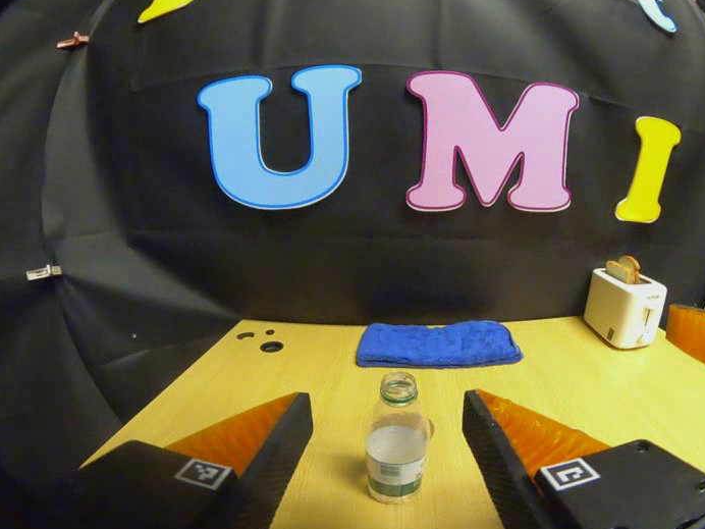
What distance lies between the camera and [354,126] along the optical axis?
1.733 feet

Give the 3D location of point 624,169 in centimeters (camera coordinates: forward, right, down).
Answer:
(49.6, 58.4, -22.9)

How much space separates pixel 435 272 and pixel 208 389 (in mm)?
505

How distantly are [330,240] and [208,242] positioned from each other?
26.4 centimetres

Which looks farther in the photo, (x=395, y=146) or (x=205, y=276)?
(x=205, y=276)

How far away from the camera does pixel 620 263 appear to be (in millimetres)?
552

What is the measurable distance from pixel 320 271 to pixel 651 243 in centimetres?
78.2

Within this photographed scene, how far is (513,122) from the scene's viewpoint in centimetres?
49.0

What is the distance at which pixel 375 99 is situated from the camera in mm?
504

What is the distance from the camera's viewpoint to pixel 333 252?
25.08 inches

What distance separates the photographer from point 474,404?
130mm

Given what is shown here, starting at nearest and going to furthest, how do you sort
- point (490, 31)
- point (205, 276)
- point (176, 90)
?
point (490, 31), point (176, 90), point (205, 276)

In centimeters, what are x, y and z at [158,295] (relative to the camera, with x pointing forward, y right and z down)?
(67.4, -46.2, 8.7)

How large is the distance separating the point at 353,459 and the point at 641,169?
2.753 ft

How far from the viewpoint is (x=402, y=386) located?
23.8 cm

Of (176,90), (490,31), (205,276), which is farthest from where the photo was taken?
(205,276)

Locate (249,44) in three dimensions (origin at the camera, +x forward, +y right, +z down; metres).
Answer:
(0.466, -0.215, -0.468)

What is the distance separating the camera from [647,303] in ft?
1.470

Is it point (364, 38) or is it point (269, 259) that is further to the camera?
point (269, 259)

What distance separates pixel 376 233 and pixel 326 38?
1.440ft

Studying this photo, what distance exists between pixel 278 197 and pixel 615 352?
77.2 cm

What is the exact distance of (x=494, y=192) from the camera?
21.63 inches

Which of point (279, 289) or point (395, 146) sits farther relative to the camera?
point (279, 289)
